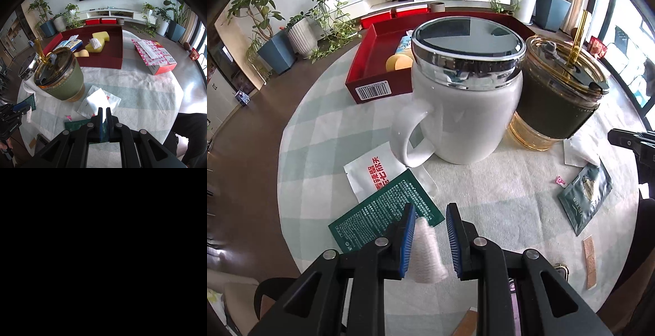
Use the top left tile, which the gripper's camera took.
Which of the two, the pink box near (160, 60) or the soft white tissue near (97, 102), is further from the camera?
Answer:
the pink box
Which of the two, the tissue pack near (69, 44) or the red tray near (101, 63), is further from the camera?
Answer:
the tissue pack
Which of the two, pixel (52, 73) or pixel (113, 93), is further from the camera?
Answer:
pixel (113, 93)
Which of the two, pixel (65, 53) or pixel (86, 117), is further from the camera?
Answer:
pixel (86, 117)
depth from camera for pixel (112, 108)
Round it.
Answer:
0.17 m
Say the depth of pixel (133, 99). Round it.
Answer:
0.18 m
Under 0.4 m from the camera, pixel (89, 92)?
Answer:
yes
